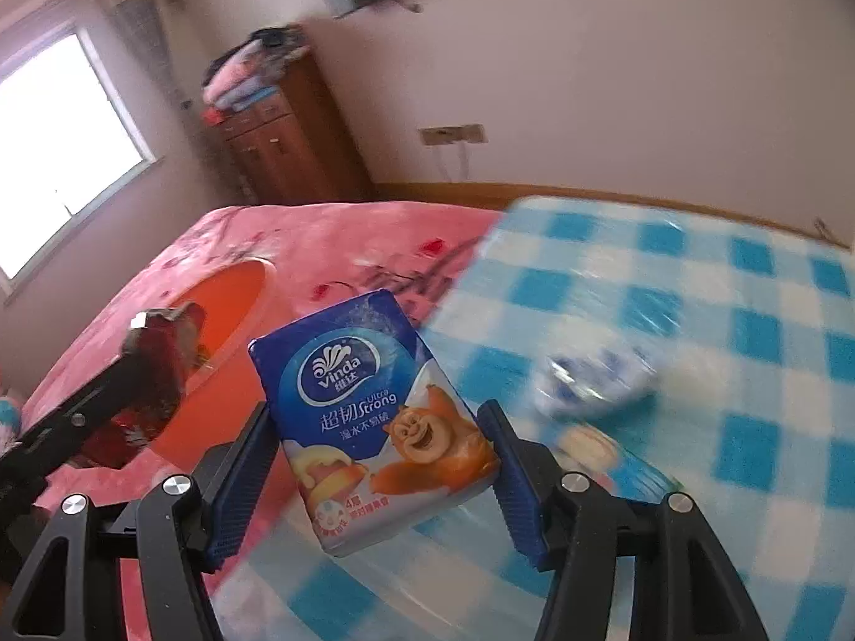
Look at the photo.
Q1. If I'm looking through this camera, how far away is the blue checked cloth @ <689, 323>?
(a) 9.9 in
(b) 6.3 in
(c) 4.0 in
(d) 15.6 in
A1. (a)

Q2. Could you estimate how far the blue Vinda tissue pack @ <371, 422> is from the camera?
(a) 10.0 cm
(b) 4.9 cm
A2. (a)

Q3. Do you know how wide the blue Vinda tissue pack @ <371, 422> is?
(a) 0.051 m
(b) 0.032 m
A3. (a)

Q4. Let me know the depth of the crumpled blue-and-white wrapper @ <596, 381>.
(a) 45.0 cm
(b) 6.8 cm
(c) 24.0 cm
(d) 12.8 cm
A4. (c)

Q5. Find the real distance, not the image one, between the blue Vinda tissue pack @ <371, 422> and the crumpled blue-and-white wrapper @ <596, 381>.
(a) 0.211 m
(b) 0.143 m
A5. (a)

